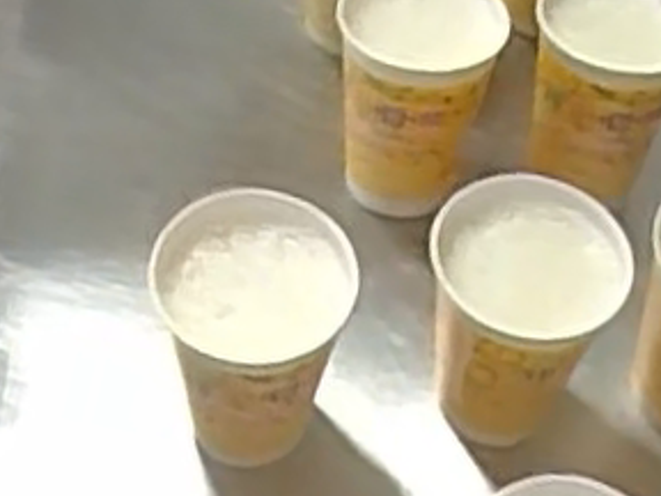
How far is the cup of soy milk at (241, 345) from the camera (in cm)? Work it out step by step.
Edges: (253, 188), (253, 468)
True span ≈ 11.1 cm
Apparent span = 468 - 188 = 280 px
Focal length ≈ 1490 px
Depth = focal length · true span / apparent span = 1490 · 11.1 / 280 = 59.1 cm
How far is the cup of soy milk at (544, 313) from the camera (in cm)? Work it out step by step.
Edges: (519, 172), (517, 447)
True span ≈ 11.4 cm
Apparent span = √((519 - 517)² + (447 - 172)²) = 275 px
Depth = focal length · true span / apparent span = 1490 · 11.4 / 275 = 61.8 cm
